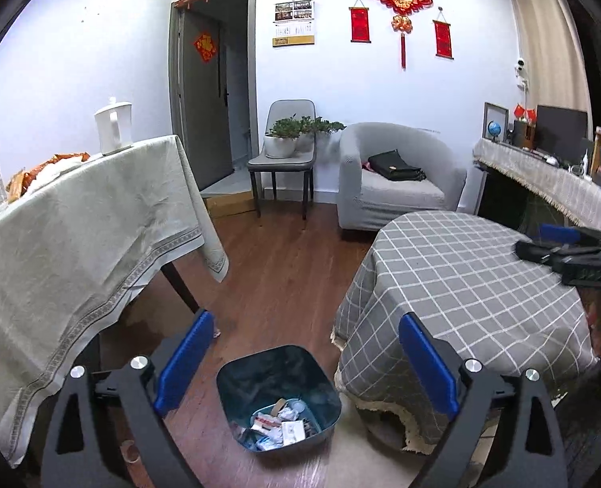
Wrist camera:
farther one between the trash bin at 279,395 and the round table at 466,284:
trash bin
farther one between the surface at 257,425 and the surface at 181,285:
surface at 181,285
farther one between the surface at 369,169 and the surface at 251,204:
surface at 251,204
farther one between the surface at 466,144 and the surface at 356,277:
surface at 466,144
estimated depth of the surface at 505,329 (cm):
23.2
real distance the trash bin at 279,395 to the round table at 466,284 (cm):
59.3
